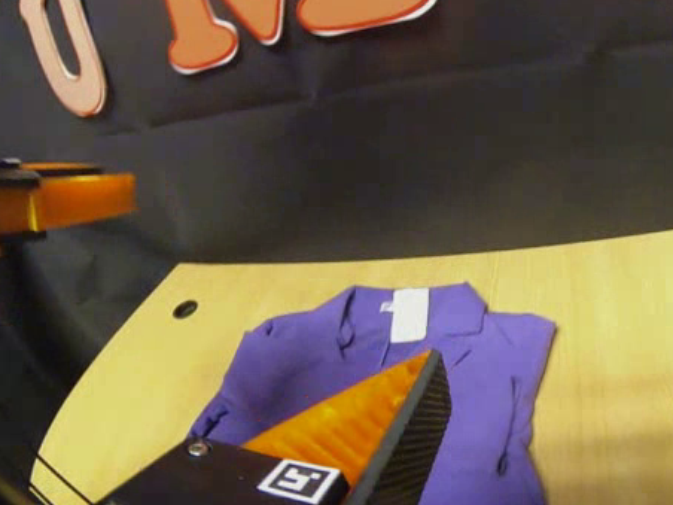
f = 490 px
I need to know which of pixel column 666, row 40 and the tabletop near column 636, row 297 is farther from the camera.
tabletop near column 636, row 297
How far away does pixel column 638, row 324 sit from the point where this was shot (mm)? Leave out the unit.
431
Distance of pixel column 431, row 300 from the lens (mm)? Leave out the unit.
598
Please report the distance between the lens and pixel column 435, row 210. Use mm. Leave out the unit.
617
Where along the depth axis is pixel column 504, row 477, counting from the camera (mm)? Leave out the unit.
338
